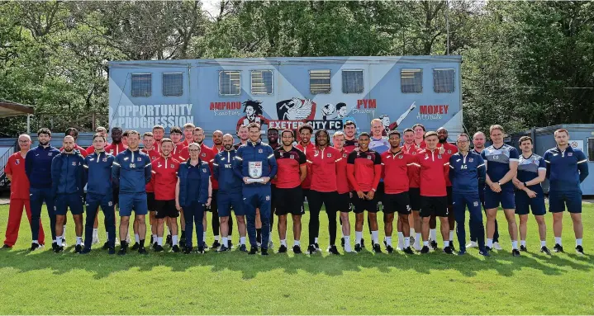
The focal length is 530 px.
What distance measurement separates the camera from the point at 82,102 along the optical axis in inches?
1251

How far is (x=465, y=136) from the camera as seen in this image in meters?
7.96

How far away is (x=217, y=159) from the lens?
8320 millimetres

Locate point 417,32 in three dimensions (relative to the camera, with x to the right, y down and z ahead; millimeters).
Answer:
(7045, -7334, 30703)

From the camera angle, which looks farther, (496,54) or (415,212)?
(496,54)

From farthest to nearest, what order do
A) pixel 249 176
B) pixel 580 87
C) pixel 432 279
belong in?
pixel 580 87 > pixel 249 176 > pixel 432 279

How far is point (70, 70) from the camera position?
3078 cm

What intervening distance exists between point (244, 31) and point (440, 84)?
14.6m

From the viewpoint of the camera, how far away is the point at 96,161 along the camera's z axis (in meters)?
8.27

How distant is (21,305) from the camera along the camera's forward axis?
5449 millimetres

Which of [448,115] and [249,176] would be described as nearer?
[249,176]

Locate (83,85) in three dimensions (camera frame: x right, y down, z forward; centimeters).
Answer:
(-1238, -421, 3042)

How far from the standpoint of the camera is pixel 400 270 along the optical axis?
699cm

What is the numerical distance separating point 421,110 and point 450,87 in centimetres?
117

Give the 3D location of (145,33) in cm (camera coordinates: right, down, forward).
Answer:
(-922, -761, 3206)

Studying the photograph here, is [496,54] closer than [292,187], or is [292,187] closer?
[292,187]

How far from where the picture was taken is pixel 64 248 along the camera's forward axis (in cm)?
870

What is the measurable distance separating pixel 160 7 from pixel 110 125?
58.1 feet

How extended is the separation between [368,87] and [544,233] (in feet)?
30.3

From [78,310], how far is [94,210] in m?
3.20

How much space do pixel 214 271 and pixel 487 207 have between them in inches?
171

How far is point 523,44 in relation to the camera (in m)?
28.1

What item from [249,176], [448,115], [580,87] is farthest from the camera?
[580,87]
